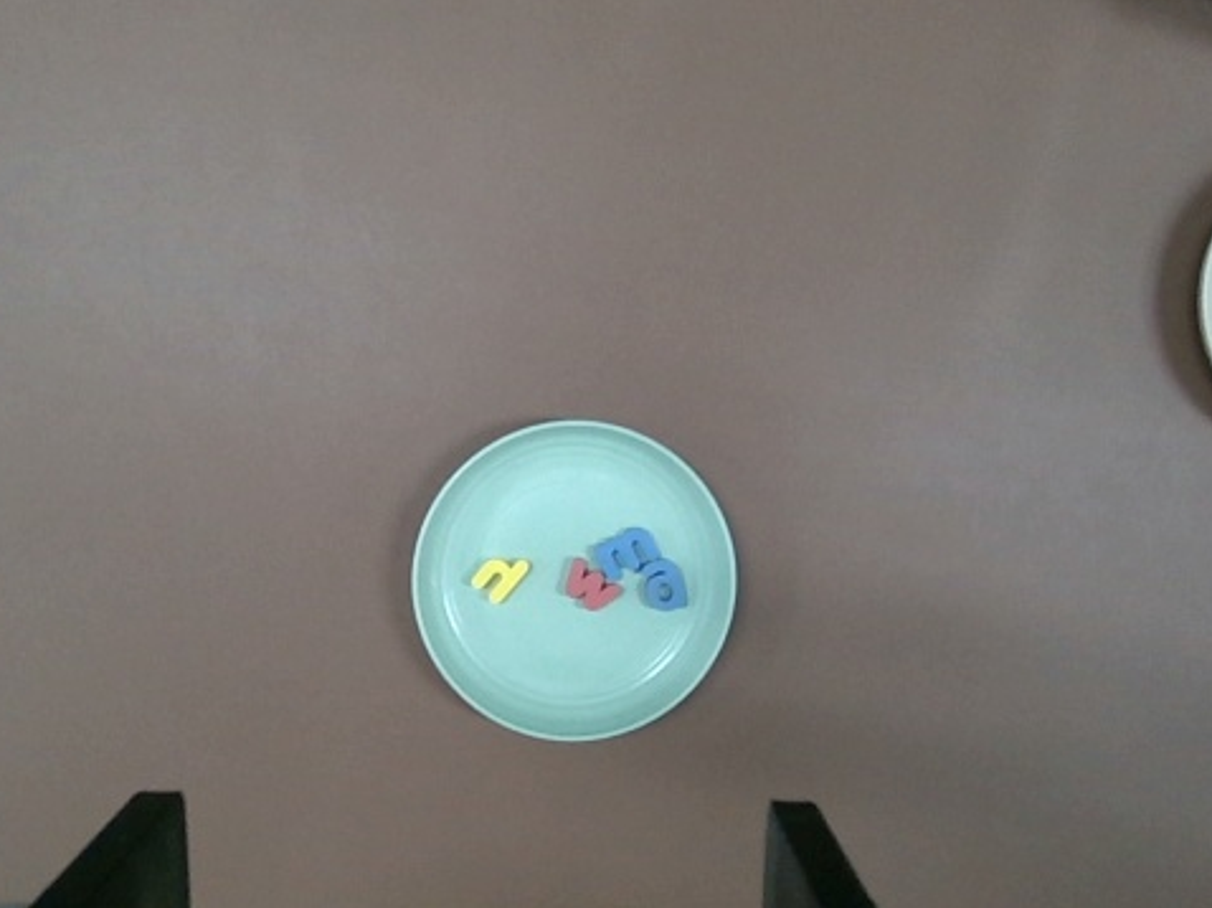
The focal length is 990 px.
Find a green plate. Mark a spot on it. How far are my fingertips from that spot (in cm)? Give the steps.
Where the fingertips would meet: pixel (478, 849), depth ≈ 16.4 cm
Green plate: pixel (551, 668), depth ≈ 63.0 cm
Ahead = object depth − fingertip depth = 63.0 − 16.4 = 46.6 cm
Right of the fingertips ≈ 1.7 cm
Down from the fingertips ≈ 6.0 cm
Distance = √(ahead² + right² + down²) = √(46.6² + 1.7² + 6.0²) = 47.0 cm
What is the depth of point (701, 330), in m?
0.627
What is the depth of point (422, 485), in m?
0.625
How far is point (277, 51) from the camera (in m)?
0.605
